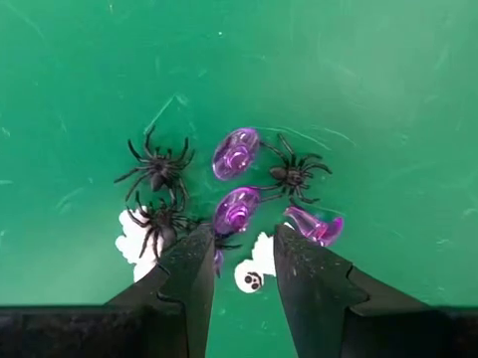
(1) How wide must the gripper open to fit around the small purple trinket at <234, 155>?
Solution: around 0.015 m
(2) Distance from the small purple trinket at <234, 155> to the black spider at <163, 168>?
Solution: around 0.030 m
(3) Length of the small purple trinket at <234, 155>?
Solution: around 0.025 m
